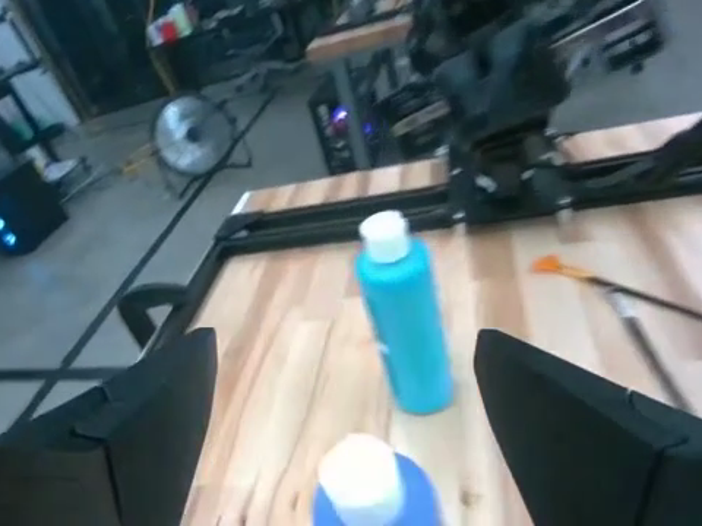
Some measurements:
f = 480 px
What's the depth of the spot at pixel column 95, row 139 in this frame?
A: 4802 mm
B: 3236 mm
A
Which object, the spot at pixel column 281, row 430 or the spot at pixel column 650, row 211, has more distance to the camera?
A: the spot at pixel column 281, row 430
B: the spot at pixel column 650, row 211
B
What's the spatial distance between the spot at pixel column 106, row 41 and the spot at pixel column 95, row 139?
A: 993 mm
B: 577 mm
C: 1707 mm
A
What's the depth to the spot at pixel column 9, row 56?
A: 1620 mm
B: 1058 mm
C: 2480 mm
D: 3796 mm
D
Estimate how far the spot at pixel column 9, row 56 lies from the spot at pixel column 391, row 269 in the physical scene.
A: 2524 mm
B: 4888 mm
B
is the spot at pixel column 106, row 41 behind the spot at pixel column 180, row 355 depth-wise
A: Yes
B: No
A
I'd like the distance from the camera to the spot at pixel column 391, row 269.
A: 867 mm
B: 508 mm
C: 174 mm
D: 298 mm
D
